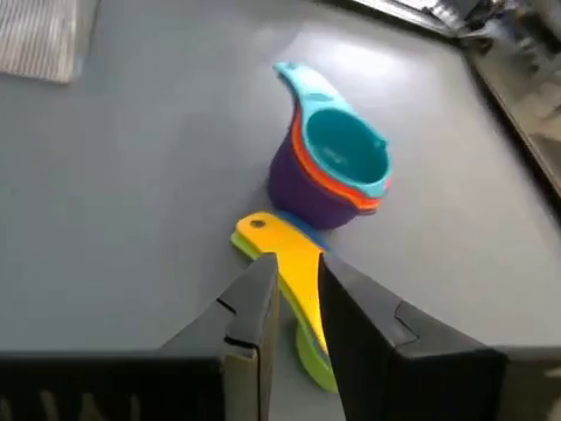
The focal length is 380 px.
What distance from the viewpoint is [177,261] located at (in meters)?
0.233

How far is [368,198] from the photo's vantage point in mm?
252

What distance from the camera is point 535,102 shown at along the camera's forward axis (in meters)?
2.985

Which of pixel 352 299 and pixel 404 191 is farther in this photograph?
pixel 404 191

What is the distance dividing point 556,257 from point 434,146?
177 millimetres

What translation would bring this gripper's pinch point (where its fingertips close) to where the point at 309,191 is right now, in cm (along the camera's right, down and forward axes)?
(1.1, -3.1, 14.2)

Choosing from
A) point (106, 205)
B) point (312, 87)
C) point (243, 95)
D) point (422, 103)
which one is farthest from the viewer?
point (422, 103)

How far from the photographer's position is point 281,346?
9.08 inches

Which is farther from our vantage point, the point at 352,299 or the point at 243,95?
the point at 243,95

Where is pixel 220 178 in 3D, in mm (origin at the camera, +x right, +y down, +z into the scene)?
(-45, -24, 282)

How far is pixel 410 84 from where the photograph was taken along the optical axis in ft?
1.617

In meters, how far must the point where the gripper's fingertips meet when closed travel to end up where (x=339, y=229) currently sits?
0.199

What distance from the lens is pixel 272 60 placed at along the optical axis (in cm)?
39.5

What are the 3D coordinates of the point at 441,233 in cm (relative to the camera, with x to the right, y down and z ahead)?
(14.8, 2.1, 35.5)

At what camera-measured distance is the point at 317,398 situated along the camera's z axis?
223 mm

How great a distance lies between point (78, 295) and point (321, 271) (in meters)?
0.157

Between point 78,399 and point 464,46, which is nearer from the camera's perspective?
point 78,399

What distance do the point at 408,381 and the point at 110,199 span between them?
0.732 feet

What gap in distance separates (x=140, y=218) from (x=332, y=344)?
18.0cm

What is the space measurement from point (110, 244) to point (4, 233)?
2.13 inches

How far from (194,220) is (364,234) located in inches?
5.47

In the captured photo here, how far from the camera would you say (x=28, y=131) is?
0.780 feet

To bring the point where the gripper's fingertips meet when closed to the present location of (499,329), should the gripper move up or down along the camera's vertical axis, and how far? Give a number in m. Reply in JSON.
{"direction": "down", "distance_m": 0.080}

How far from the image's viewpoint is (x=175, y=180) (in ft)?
0.868

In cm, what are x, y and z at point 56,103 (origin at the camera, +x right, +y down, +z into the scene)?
(-15.5, -7.4, 25.7)

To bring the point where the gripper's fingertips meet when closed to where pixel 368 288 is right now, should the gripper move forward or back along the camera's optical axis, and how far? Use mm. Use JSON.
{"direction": "back", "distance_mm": 28}

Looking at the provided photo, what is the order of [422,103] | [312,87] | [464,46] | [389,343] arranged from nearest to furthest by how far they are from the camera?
1. [389,343]
2. [312,87]
3. [422,103]
4. [464,46]
